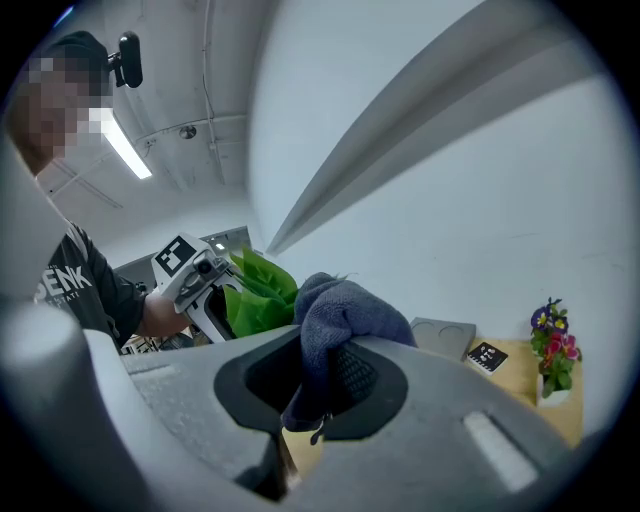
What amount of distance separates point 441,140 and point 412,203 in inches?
8.47

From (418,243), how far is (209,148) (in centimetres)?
305.1

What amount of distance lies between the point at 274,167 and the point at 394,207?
0.935m

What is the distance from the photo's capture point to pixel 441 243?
0.395 metres

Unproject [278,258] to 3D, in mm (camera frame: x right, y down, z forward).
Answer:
(-733, 116, 2732)

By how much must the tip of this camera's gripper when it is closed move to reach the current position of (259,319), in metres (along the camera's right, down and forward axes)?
(-0.040, 0.000, 0.003)

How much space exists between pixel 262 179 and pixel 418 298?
166.7cm

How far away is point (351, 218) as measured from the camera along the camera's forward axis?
0.737 m

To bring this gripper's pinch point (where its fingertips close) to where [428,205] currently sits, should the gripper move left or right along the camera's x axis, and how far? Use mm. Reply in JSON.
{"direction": "right", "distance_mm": 351}

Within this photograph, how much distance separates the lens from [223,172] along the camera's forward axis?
240.1 cm

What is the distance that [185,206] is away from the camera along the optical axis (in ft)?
8.167

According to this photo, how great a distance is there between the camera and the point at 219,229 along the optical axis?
8.988ft

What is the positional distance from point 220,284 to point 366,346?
18.7 centimetres

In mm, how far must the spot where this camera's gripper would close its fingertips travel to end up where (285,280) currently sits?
54

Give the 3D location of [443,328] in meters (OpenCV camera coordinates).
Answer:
(0.432, 0.263, 0.399)

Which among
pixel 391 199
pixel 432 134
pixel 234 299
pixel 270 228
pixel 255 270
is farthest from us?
pixel 270 228

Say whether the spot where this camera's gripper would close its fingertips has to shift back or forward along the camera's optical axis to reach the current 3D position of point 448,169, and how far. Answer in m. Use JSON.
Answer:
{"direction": "forward", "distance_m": 0.201}

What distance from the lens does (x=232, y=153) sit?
204.3 cm

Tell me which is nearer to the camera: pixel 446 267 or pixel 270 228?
pixel 446 267

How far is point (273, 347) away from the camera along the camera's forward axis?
0.070 metres

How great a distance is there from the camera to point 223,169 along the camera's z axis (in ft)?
7.607

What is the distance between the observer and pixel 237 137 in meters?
1.773

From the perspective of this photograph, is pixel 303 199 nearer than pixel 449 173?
No

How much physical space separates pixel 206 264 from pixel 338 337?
18.4 cm

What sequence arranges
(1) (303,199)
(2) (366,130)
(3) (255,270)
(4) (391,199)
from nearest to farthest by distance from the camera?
(3) (255,270)
(2) (366,130)
(4) (391,199)
(1) (303,199)

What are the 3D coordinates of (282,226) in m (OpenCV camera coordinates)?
(-0.321, -0.232, 1.326)

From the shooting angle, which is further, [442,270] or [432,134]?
[442,270]
